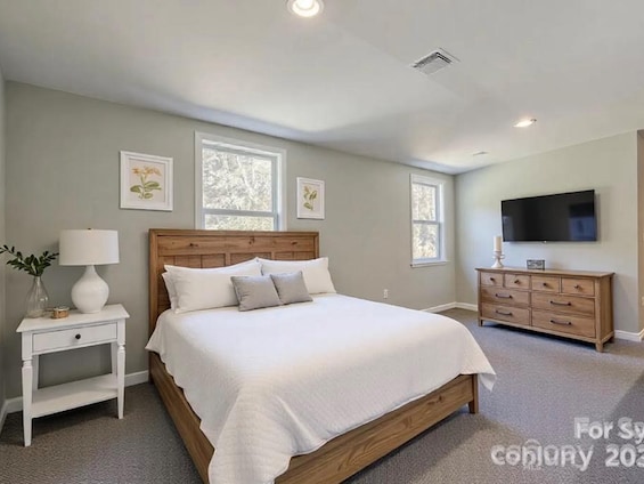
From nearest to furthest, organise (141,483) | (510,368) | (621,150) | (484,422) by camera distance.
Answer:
(141,483)
(484,422)
(510,368)
(621,150)

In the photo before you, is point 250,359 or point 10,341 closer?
point 250,359

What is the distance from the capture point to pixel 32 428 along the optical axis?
7.23 ft

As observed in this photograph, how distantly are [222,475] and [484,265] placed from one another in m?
5.06

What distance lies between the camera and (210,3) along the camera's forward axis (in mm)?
1695

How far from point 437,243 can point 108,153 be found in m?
4.80

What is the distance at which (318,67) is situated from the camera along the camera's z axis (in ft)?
7.52

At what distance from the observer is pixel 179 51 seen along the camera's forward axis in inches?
82.5

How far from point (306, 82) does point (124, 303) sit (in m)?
2.35

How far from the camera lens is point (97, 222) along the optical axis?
270 centimetres

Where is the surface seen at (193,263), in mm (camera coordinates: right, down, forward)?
(-1202, 198, 3073)

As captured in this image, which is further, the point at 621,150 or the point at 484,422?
the point at 621,150

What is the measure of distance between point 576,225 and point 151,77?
4.90m

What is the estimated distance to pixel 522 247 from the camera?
15.6ft

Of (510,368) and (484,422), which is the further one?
(510,368)

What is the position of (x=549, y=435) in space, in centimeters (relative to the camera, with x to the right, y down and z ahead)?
(140, 119, 198)

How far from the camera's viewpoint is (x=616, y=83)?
2.52 metres

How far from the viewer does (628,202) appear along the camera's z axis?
373 cm

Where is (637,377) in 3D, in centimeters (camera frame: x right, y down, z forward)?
(271, 116, 276)

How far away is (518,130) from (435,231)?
7.44 ft

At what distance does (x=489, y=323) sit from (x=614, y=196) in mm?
2200

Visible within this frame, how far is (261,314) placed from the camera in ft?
7.98

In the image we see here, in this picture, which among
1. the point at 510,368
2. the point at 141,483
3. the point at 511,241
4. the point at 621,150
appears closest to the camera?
the point at 141,483
